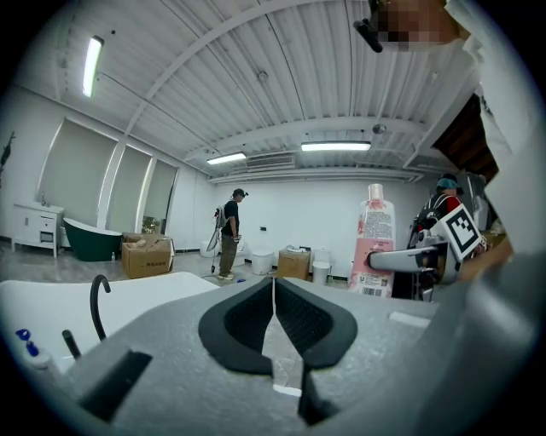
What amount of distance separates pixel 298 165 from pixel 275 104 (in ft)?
6.58

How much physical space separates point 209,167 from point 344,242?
4745 mm

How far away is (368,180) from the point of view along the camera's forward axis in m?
2.93

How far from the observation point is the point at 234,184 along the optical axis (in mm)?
4438

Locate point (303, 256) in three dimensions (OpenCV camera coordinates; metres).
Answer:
(0.596, 0.810, 2.422)

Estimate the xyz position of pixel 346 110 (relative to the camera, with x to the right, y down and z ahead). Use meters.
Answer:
(1.164, -1.668, 1.519)

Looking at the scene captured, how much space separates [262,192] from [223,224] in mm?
2018

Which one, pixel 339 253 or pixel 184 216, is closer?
pixel 339 253

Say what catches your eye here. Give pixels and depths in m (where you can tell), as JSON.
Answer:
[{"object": "tub", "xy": [52, 298]}, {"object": "bottle", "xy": [372, 243], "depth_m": 0.166}]

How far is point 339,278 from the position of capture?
2.83 meters

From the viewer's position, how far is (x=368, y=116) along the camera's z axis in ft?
4.89

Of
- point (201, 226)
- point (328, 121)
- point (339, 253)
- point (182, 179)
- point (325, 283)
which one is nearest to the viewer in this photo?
point (328, 121)

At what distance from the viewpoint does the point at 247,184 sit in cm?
422.8

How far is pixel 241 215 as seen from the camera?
4.12 m

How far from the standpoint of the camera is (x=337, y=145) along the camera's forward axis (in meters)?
1.91

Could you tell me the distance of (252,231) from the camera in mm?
3879

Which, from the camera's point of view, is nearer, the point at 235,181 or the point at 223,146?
the point at 223,146

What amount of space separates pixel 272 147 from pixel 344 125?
5.429 ft
